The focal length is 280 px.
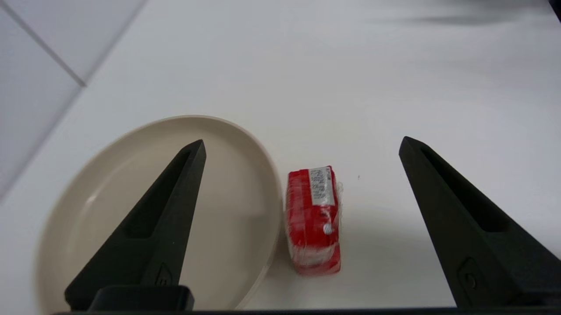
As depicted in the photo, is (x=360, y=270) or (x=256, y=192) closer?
(x=360, y=270)

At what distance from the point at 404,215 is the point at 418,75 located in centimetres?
17.1

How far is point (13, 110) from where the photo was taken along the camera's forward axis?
0.341 metres

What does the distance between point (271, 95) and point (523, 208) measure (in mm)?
264

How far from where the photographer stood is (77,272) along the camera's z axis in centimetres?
24.7

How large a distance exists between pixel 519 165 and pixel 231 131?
0.267m

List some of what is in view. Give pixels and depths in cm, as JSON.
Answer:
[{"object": "milk", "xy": [313, 218], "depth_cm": 17.4}, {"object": "plate", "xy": [236, 175], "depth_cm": 28.5}]

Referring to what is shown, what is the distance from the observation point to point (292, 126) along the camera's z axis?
1.014ft

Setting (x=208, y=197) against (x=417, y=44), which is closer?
(x=208, y=197)

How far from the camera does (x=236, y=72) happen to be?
0.372 metres

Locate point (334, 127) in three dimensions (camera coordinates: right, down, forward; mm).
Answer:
(53, -36, 299)

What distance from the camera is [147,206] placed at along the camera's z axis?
0.283 ft

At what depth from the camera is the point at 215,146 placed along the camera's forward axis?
1.003ft

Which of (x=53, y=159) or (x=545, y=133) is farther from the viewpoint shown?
(x=53, y=159)

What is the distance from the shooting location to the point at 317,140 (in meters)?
0.294

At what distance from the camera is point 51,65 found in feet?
1.252

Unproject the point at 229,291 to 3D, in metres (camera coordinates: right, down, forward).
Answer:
(-0.044, 0.105, 0.226)

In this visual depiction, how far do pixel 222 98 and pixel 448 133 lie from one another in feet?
0.831
